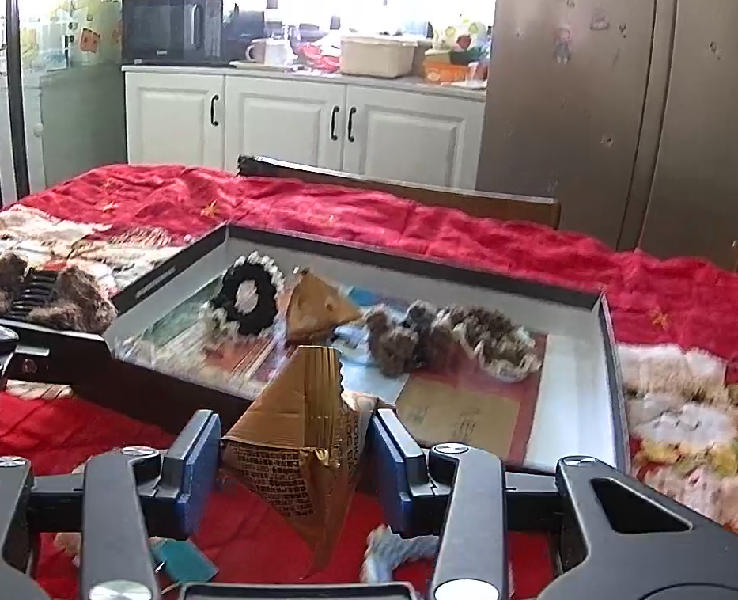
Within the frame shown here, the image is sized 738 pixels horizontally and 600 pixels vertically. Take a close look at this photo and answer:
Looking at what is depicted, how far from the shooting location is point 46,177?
1.953 metres

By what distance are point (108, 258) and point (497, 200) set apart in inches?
18.63

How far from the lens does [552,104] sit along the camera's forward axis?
1.313m

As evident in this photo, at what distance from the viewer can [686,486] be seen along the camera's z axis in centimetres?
29.3

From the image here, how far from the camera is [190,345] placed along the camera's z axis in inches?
14.91

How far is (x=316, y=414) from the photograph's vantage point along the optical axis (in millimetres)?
124

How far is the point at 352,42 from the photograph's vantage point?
1.810m

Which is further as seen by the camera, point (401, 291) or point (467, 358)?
point (401, 291)

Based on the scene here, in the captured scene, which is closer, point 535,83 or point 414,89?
point 535,83

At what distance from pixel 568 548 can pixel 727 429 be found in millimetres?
349

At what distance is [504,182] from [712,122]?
1.846 ft

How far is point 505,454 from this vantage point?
12.24 inches

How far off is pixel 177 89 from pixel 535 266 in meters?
1.782

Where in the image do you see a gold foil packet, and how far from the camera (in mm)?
[300, 440], 124 mm

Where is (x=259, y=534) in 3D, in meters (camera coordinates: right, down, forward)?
(-0.048, 0.109, 0.253)

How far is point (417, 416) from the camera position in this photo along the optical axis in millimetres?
337

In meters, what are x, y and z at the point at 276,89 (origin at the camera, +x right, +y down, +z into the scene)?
(-0.299, -0.701, 1.864)

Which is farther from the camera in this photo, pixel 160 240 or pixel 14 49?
pixel 14 49
